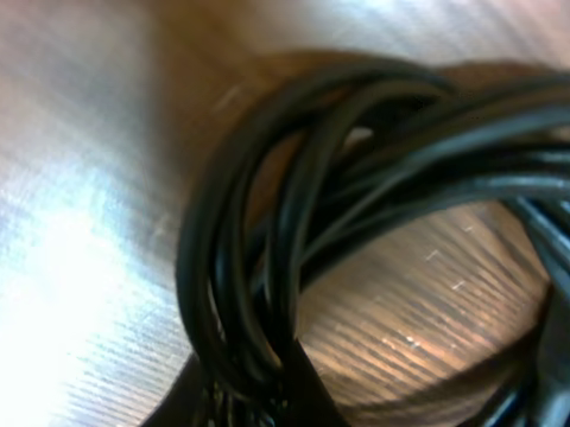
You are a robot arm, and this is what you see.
How far away does point (285, 242) sit from the point where this was shot?
=> 3.0 inches
dist point (26, 116) to point (315, 191)?
=> 2.2 inches
Would point (333, 346) be more than 7.5 inches from the camera in this shot? (Y/N)
=> N
how far away is point (404, 154) from the camera in this shot
=> 2.9 inches
Camera distance of point (315, 191)?
=> 2.9 inches
